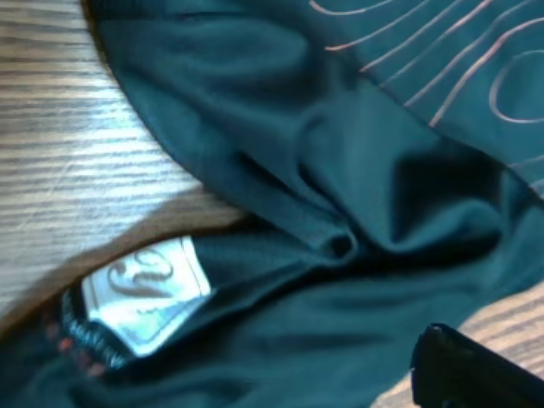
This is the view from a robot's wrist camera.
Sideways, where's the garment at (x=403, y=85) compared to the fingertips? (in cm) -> 6.9 centimetres to the right
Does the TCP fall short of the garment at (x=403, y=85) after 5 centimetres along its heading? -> Yes
